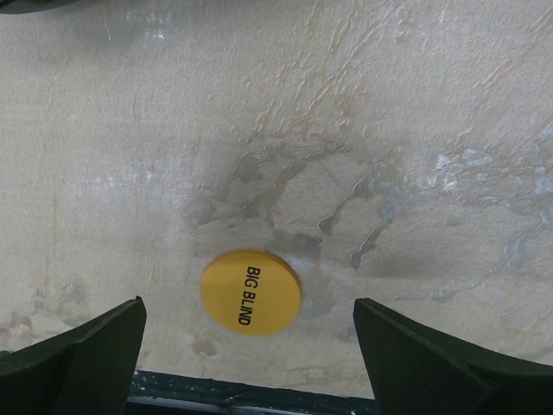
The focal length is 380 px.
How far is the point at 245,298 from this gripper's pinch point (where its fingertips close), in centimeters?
3.2

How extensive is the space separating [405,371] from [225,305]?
0.099 metres

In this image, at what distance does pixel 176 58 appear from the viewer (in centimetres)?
13.7

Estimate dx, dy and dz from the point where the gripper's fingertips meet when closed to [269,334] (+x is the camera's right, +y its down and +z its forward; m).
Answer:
(0.007, 0.025, 0.040)

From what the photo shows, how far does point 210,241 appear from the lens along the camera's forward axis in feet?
0.553

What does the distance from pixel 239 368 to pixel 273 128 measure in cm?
13.2

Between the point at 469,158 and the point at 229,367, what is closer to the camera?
the point at 469,158

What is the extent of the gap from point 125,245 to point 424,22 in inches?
5.96

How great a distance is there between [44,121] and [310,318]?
0.148 meters

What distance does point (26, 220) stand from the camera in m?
0.172

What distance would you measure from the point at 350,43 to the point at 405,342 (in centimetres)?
9.7

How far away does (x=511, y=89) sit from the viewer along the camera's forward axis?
0.133m

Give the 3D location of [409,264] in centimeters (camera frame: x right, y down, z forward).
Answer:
(5.7, 2.5, 16.5)

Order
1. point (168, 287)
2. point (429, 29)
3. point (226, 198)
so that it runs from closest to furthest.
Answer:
point (429, 29)
point (226, 198)
point (168, 287)

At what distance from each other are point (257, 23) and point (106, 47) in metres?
0.058

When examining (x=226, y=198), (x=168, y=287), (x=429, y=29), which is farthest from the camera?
(x=168, y=287)

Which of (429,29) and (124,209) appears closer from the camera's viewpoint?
(429,29)

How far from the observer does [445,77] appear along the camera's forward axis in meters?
0.133

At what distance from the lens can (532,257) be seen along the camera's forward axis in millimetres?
159

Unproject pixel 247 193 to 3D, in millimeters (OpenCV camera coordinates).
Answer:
(-12, -6, 157)

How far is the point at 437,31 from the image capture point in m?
0.127

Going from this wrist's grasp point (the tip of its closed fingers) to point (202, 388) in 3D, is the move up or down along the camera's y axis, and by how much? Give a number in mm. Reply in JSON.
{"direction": "down", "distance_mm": 66}

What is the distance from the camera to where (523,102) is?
0.134 metres

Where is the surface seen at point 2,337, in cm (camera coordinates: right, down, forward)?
(-16.2, 7.7, 20.9)

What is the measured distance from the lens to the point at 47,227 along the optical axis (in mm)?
173

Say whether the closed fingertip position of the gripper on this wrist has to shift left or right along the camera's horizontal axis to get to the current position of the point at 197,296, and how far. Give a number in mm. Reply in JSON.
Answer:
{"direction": "left", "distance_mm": 29}

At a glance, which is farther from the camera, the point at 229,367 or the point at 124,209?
the point at 229,367
